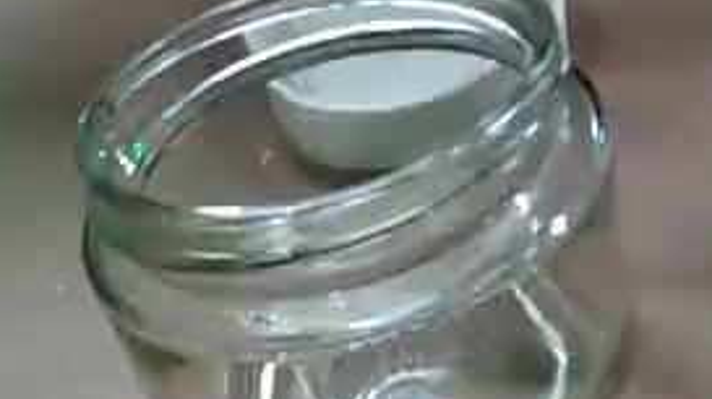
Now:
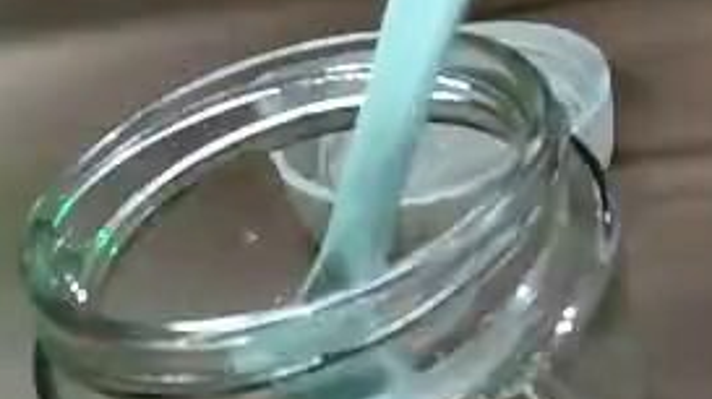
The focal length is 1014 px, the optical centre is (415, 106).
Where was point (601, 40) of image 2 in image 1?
out of view
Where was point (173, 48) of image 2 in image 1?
out of view
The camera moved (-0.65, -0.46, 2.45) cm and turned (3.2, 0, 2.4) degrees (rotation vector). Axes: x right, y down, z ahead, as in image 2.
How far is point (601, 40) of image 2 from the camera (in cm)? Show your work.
Same point in image 1: out of view, so can't triangulate
Depth by eye ≈ 30.3 cm
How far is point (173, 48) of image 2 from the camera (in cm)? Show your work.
Same point in image 1: out of view, so can't triangulate
Depth by eye ≈ 39.2 cm
